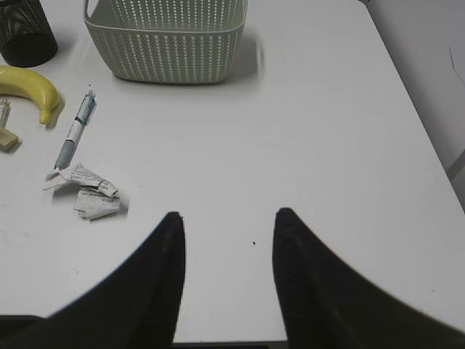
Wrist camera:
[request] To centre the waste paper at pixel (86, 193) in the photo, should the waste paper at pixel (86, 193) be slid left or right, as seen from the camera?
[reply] Right
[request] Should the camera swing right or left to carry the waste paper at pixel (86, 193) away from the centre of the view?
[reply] Right
